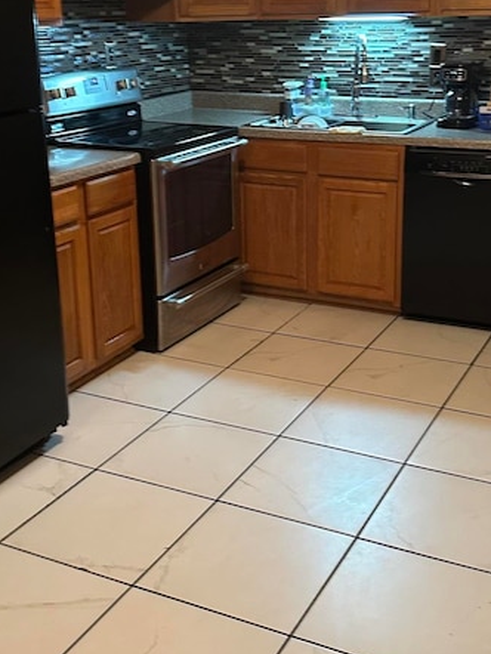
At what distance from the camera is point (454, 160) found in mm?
3674

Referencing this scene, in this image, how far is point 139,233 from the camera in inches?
140

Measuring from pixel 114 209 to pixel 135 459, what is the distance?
1041 mm

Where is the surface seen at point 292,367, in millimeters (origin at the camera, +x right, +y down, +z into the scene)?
(193, 164, 3557)

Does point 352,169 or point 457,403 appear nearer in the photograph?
point 457,403

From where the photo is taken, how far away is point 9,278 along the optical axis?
2617 mm

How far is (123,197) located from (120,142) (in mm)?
352

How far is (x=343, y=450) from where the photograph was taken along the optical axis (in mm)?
2905

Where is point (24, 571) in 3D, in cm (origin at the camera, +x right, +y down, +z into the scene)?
(-59, 64, 234)

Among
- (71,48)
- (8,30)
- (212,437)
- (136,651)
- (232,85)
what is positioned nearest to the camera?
(136,651)

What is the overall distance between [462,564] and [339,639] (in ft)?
1.46

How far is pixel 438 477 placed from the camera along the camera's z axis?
2.74 meters

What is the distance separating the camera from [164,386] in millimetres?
3396

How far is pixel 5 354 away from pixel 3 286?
0.70 feet

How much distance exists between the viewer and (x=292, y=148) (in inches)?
159

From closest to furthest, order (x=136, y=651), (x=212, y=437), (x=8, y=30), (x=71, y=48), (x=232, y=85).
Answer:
1. (x=136, y=651)
2. (x=8, y=30)
3. (x=212, y=437)
4. (x=71, y=48)
5. (x=232, y=85)

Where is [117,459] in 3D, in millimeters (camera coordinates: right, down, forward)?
(-421, 432, 2873)

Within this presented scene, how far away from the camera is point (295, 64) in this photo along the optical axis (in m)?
4.49

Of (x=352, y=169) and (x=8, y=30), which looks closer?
(x=8, y=30)

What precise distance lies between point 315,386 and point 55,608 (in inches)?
58.0

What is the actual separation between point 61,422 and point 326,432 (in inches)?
35.9

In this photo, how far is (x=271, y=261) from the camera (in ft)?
14.0

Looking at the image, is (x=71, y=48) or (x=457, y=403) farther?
(x=71, y=48)
